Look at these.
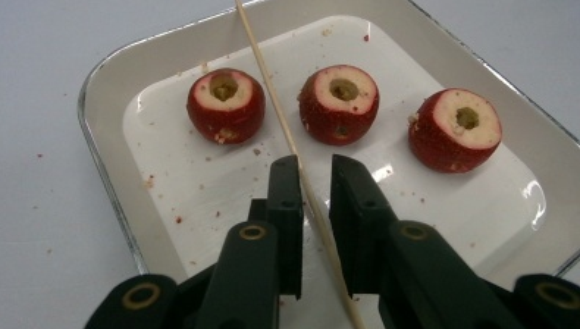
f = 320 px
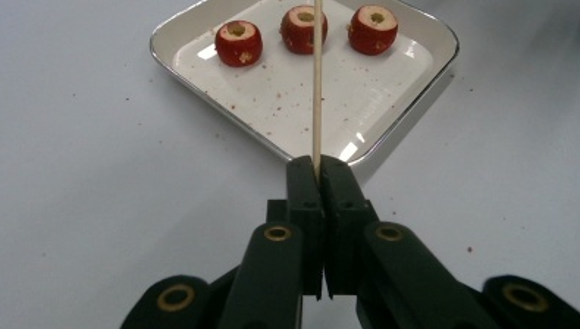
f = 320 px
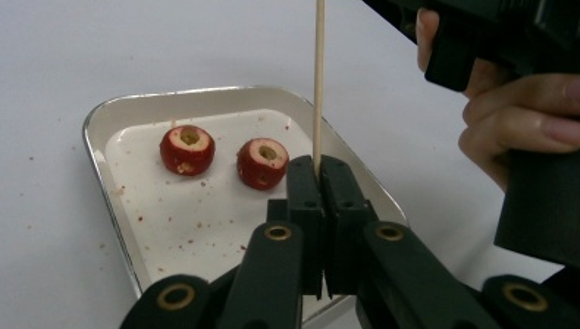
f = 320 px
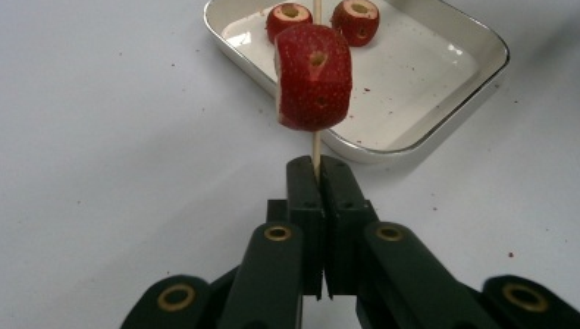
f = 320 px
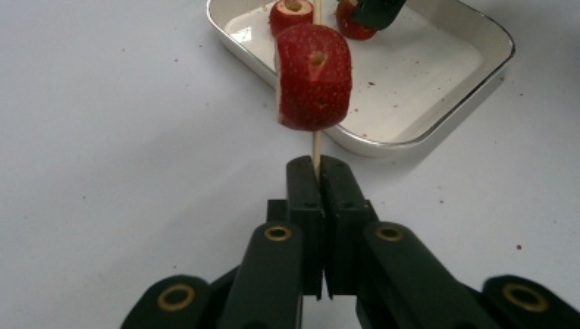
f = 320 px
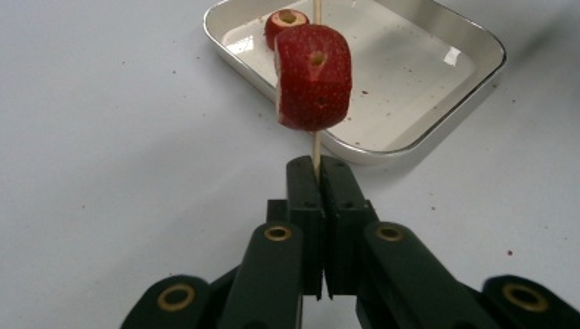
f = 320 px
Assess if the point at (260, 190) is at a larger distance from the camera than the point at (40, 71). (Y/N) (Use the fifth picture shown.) N
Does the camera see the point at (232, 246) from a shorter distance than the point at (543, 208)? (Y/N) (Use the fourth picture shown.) Y
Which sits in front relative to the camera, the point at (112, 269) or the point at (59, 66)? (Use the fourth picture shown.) the point at (112, 269)
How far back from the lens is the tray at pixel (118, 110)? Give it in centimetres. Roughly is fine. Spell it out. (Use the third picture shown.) seventeen centimetres
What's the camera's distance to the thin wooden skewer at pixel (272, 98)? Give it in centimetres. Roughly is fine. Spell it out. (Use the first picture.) fourteen centimetres
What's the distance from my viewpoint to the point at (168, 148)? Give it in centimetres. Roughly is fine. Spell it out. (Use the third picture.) sixteen centimetres
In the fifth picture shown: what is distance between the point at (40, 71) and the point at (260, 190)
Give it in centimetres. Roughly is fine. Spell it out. fourteen centimetres
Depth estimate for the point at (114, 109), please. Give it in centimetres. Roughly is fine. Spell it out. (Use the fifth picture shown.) sixteen centimetres
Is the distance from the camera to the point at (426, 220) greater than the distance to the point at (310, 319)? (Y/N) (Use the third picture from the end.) Y
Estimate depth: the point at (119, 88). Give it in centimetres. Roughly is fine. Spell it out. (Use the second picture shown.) nineteen centimetres
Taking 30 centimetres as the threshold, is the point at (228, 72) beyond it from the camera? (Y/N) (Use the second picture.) N
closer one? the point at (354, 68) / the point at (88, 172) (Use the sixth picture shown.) the point at (88, 172)
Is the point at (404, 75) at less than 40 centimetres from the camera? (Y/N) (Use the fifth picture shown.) Y
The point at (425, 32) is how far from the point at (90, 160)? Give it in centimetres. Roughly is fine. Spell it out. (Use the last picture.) twenty-three centimetres
